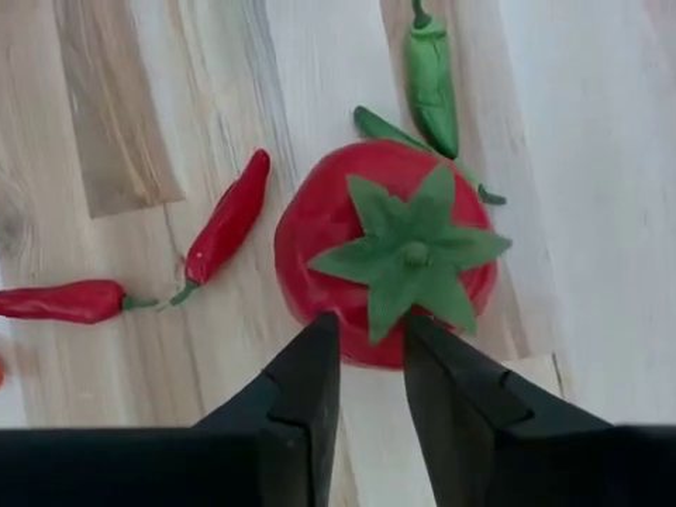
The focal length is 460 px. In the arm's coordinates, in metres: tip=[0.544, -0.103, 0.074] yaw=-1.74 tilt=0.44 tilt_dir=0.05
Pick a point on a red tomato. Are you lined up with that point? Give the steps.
Red tomato: pixel (385, 254)
Going straight down, the gripper lands at: (370, 333)
Error right in the image ≈ 0.004 m
Error up in the image ≈ 0.019 m
Image right, in the arm's axes = (cos(yaw), sin(yaw)) = (cos(-1.74), sin(-1.74)) = (-0.168, -0.986)
Image up, in the arm's axes = (-sin(yaw), cos(yaw)) = (0.986, -0.168)
Move = error right × image right + error up × image up = 0.004 × (-0.168, -0.986) + 0.019 × (0.986, -0.168) = (0.018, -0.007) m
Goal = tip + move = (0.544, -0.103) + (0.018, -0.007) = (0.562, -0.110) m
Distance to move = √(0.018² + (-0.007)²) = 0.019 m
Lined up (within 0.02 m)? 0.019 < 0.02, so yes
